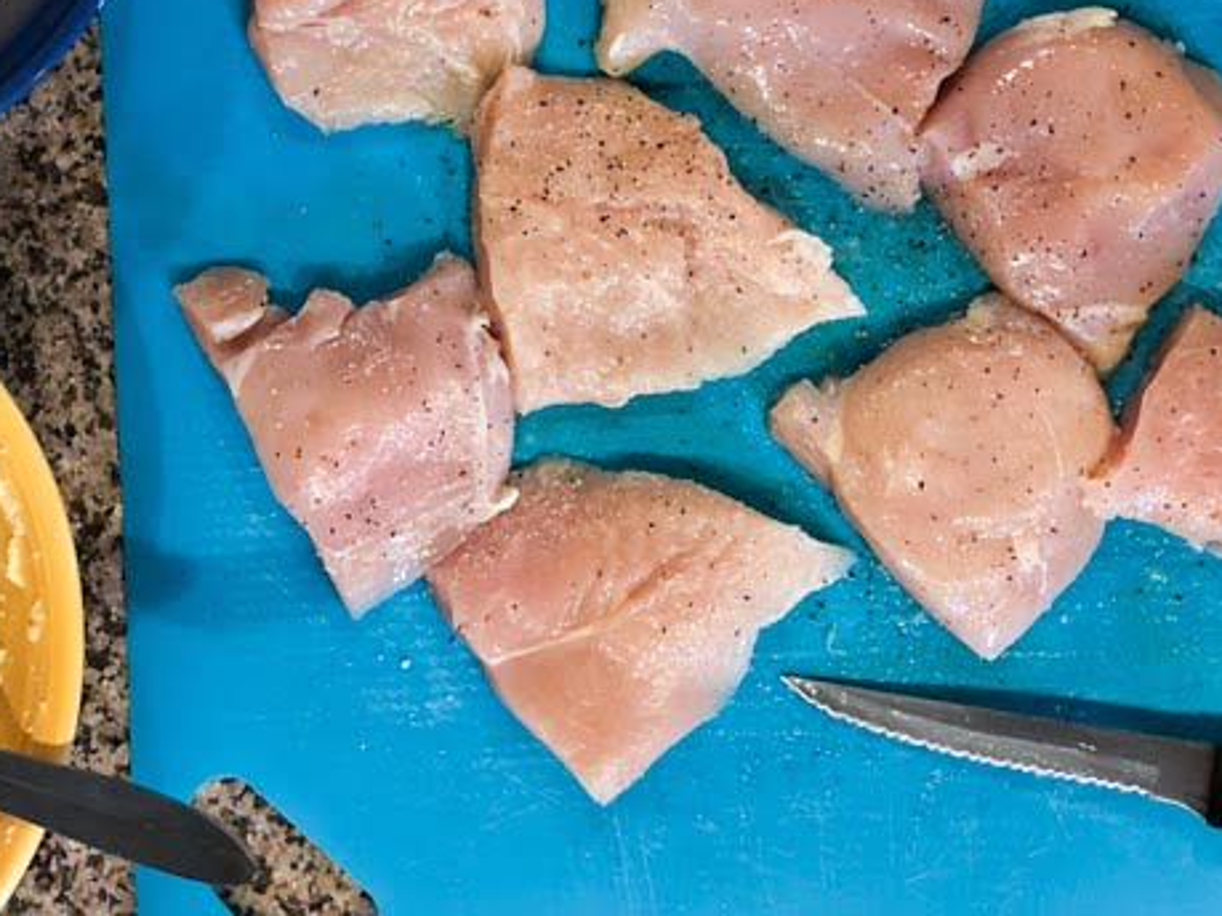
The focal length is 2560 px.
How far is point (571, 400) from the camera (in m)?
0.579
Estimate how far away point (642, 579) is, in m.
0.575
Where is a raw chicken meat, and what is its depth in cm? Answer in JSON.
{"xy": [621, 608], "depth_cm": 57.5}
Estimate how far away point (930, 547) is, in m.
0.571
